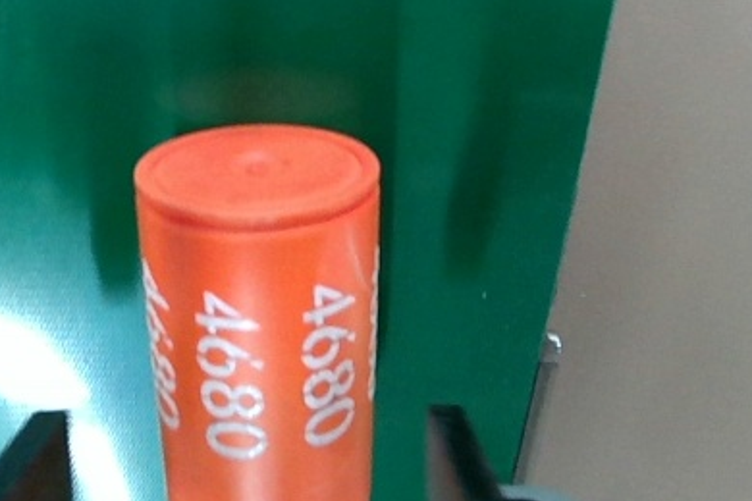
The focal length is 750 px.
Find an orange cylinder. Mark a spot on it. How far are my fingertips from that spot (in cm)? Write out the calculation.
Where the fingertips would meet: pixel (252, 437), depth ≈ 16.4 cm
Orange cylinder: pixel (257, 212), depth ≈ 12.1 cm
Ahead = object depth − fingertip depth = 12.1 − 16.4 = -4.3 cm
Right of the fingertips ≈ 0.4 cm
Down from the fingertips ≈ -5.3 cm
Distance = √(ahead² + right² + down²) = √((-4.3)² + 0.4² + (-5.3)²) = 6.8 cm
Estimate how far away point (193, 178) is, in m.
0.13
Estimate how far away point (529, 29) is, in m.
0.15
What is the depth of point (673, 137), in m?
0.24
